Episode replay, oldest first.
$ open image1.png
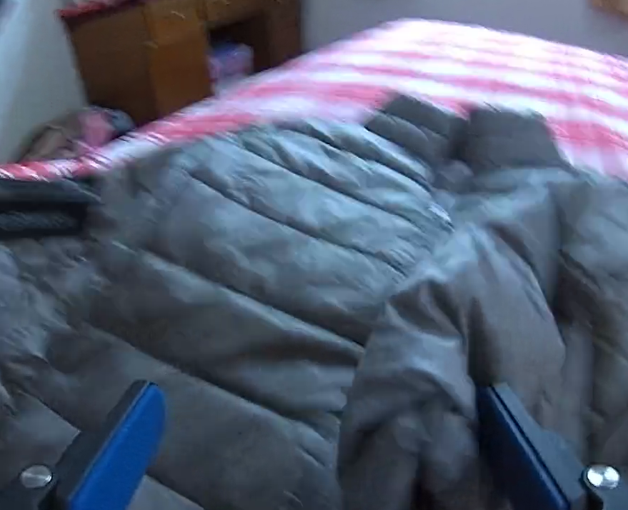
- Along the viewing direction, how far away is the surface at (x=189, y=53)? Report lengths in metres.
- Depth: 1.65 metres.
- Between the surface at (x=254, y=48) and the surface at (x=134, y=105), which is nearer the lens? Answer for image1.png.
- the surface at (x=134, y=105)
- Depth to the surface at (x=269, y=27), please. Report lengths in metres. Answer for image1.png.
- Roughly 2.06 metres.
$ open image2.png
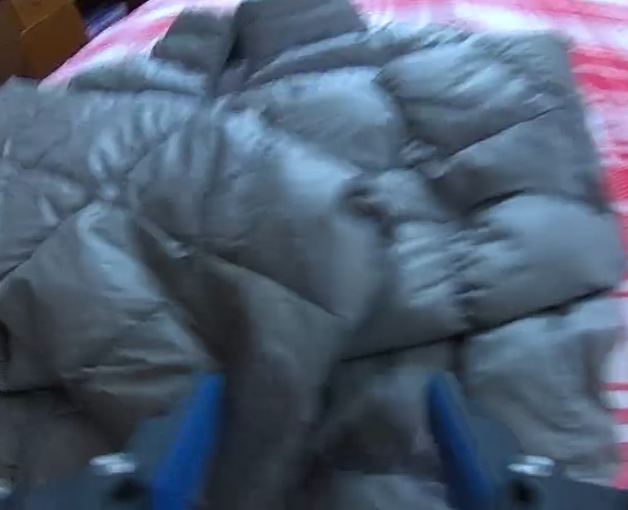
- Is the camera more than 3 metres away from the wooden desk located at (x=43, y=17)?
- no
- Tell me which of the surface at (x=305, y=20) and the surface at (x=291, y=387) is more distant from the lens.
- The surface at (x=305, y=20).
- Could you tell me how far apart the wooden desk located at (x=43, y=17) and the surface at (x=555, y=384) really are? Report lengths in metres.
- Around 1.91 metres, point to point.
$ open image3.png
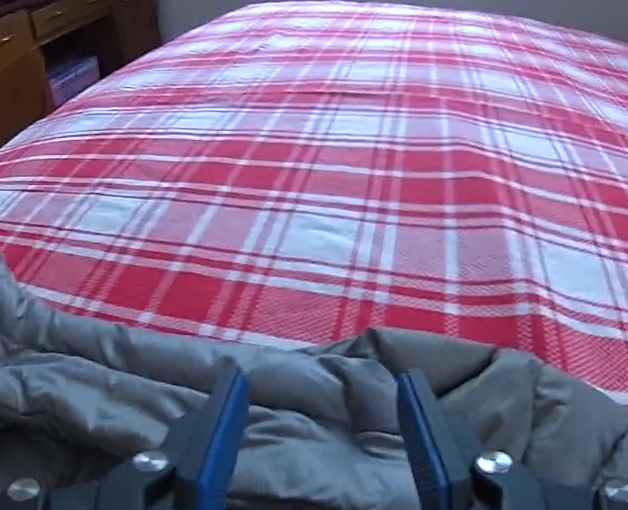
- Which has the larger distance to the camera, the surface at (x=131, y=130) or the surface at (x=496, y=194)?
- The surface at (x=131, y=130) is the more distant one.
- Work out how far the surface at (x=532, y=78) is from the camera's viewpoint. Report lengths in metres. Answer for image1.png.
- Looks like 0.72 metres.
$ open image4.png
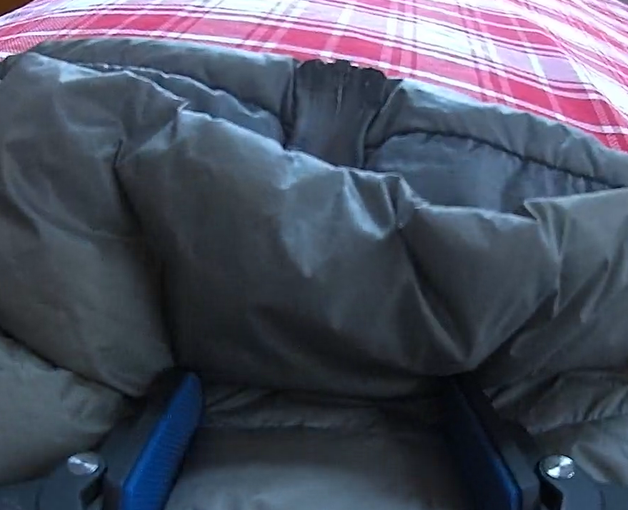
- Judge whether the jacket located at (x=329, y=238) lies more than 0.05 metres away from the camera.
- yes
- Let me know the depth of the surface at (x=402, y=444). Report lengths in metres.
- I'd estimate 0.10 metres.
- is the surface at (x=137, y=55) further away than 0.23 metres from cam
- no
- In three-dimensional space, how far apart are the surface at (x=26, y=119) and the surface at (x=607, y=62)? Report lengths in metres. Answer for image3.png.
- Straight line: 1.80 metres.
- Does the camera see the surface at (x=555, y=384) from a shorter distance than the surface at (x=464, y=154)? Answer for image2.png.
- yes
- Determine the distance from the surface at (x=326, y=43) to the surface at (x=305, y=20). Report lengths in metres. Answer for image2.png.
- That's roughly 0.06 metres.
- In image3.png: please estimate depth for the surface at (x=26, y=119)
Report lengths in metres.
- The camera is 1.33 metres from the surface at (x=26, y=119).
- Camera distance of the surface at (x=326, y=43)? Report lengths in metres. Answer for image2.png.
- Maybe 0.32 metres.
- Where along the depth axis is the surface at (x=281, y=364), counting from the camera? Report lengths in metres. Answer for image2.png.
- Its depth is about 0.11 metres.
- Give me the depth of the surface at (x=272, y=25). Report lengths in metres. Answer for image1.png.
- The camera is 2.07 metres from the surface at (x=272, y=25).
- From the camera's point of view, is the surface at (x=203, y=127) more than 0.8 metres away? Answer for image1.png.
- no
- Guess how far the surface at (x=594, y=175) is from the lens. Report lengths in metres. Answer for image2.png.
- About 0.16 metres.
